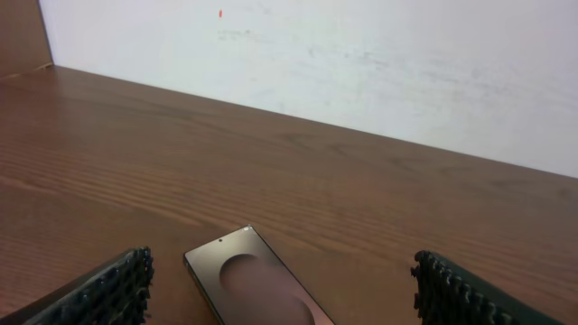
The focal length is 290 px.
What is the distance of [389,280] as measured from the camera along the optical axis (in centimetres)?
30.5

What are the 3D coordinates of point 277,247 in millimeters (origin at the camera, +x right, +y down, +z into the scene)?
(-15, 91, 314)

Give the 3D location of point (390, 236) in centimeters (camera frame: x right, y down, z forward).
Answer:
(12.3, 9.1, 36.4)

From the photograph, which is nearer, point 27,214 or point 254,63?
point 27,214

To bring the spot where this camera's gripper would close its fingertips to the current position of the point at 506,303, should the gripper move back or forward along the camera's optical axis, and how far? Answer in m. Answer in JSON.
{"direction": "back", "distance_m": 0.034}

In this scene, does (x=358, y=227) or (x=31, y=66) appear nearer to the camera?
(x=358, y=227)

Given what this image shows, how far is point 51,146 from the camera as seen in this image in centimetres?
38.5

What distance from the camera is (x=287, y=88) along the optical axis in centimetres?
59.3

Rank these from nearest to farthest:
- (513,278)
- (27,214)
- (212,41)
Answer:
(27,214), (513,278), (212,41)

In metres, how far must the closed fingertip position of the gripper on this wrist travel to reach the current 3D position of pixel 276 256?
0.21

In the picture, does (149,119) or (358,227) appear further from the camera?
(149,119)

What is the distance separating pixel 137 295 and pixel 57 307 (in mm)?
26

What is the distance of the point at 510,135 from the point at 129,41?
0.80 meters

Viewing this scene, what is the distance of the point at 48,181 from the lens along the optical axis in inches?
13.03

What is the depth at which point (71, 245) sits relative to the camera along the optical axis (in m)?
0.27

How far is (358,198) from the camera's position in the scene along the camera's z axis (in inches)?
16.46

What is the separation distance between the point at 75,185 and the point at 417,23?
0.57m

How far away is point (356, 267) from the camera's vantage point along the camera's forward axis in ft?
1.02

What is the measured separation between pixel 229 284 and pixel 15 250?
189 mm

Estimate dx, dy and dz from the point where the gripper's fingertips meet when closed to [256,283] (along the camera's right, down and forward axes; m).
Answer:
(-0.030, 0.075, 0.169)

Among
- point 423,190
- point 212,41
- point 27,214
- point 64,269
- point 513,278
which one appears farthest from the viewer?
point 212,41

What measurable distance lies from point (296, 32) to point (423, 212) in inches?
14.86

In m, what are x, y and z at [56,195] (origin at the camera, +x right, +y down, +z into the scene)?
(-0.255, 0.035, 0.315)

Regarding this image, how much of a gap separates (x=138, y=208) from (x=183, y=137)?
17.1 cm

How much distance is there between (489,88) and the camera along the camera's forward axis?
56.1 centimetres

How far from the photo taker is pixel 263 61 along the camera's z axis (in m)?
0.57

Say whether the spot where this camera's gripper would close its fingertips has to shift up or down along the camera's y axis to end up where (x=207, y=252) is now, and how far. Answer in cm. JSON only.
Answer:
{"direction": "down", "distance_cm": 5.2}
